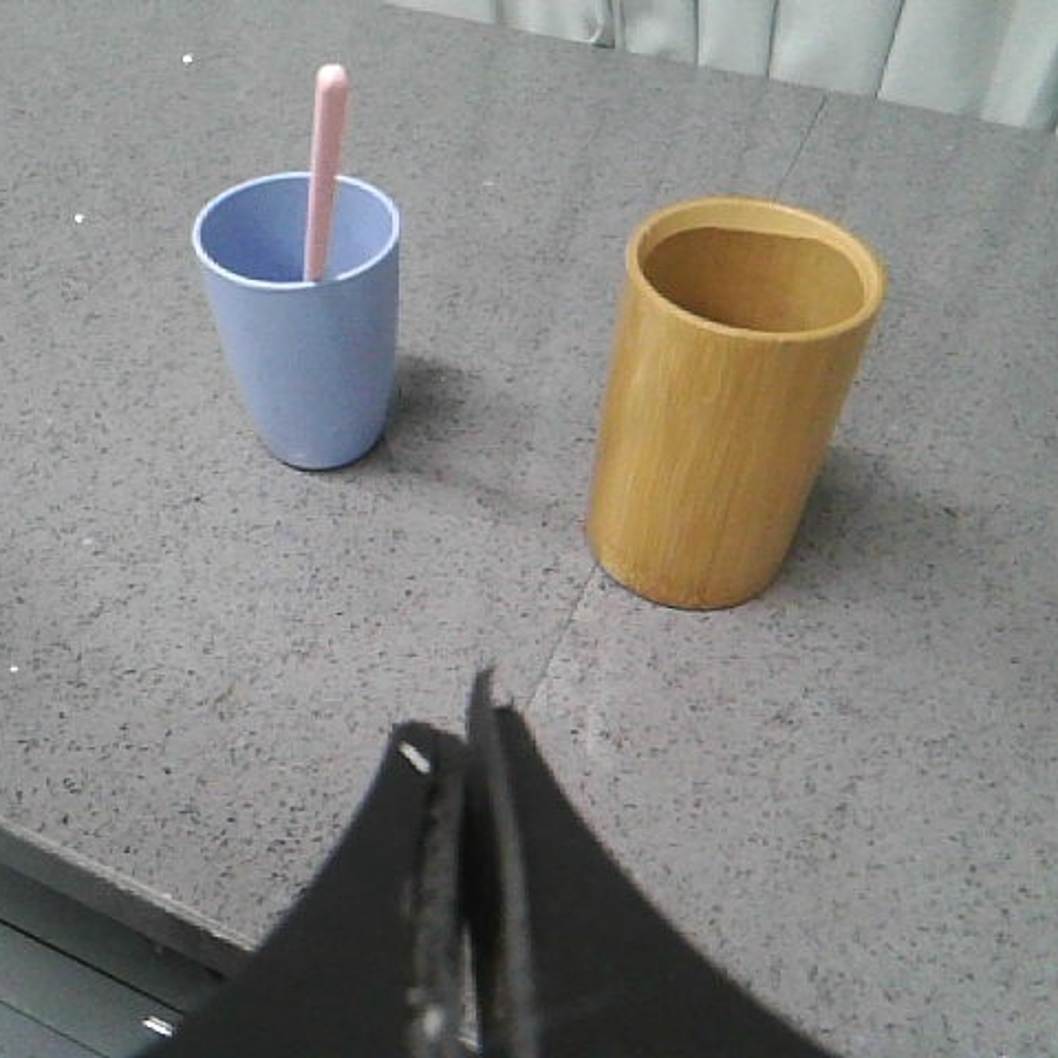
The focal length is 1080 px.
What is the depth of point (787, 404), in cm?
34.2
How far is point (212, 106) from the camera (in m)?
0.700
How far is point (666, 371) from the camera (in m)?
0.348
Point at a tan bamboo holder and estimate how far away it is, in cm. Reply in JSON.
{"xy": [748, 303], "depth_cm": 39.9}
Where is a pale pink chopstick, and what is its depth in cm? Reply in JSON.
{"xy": [331, 82], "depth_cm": 28.8}
